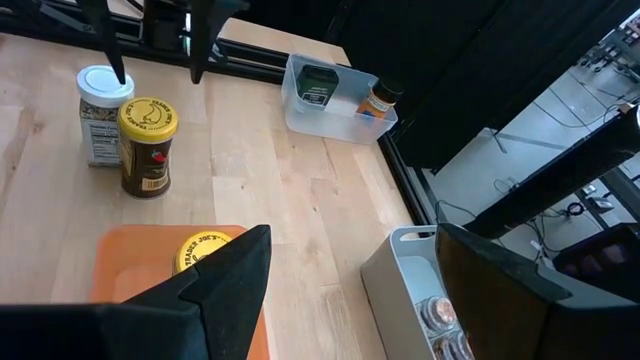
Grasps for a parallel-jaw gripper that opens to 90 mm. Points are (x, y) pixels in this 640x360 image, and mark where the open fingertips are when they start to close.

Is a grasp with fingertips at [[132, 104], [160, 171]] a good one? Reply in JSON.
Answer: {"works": false, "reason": "blocked"}

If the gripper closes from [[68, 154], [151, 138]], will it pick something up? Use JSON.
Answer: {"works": false, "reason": "finger_hits_object"}

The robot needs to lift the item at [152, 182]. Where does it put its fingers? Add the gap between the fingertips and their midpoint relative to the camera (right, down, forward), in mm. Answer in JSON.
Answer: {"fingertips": [[108, 150], [178, 124]], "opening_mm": 72, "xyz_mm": [-170, -44, 311]}

